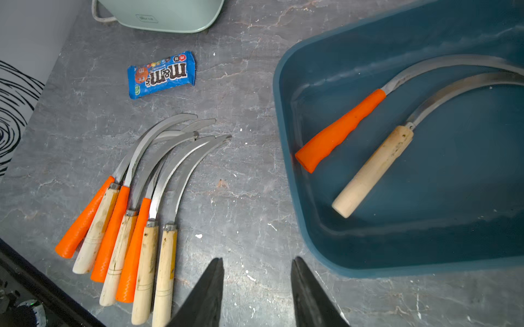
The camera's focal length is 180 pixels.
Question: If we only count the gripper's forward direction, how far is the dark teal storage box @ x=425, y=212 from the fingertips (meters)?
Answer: About 0.115 m

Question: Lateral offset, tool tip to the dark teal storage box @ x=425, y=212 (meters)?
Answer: Right 0.205 m

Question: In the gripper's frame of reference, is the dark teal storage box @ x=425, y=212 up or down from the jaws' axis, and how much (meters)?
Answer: Down 0.062 m

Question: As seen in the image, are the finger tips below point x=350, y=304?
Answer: No

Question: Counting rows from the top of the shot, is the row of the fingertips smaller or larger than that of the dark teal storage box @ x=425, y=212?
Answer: Larger

